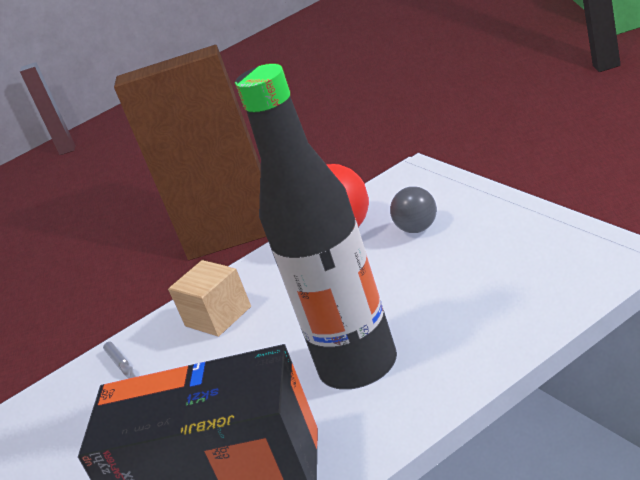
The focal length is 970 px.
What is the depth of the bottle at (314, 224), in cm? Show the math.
Physical size ≈ 5.8 cm
Endpoints: (268, 240), (352, 212)
Size in the image = √((352 − 268)² + (240 − 212)²) = 89 px
Distance from the camera = focal length × physical size ÷ size in the image = 970 × 5.8 ÷ 89 = 63.2 cm
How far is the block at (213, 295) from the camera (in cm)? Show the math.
Physical size ≈ 6.2 cm
Endpoints: (183, 321), (238, 274)
Size in the image = √((238 − 183)² + (321 − 274)²) = 72 px
Distance from the camera = focal length × physical size ÷ size in the image = 970 × 6.2 ÷ 72 = 83.5 cm
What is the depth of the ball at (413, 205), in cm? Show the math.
Physical size ≈ 3.9 cm
Endpoints: (413, 186), (413, 232)
Size in the image = 232 − 186 = 46 px
Distance from the camera = focal length × physical size ÷ size in the image = 970 × 3.9 ÷ 46 = 82.2 cm
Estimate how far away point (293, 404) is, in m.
0.602
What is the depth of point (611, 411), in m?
0.866
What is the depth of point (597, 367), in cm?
84.8
